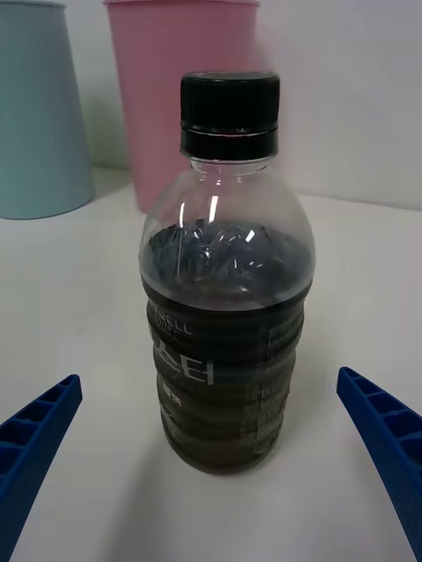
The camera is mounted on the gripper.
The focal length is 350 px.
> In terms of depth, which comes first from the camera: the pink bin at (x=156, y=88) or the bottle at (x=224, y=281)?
the bottle
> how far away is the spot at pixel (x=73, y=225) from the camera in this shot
42.5 centimetres
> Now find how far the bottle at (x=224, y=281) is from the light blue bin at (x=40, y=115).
38.4 centimetres
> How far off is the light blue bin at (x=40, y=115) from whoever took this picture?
38.4 centimetres
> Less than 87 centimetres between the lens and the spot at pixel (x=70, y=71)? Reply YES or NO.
YES
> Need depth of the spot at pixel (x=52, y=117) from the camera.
39.5 centimetres
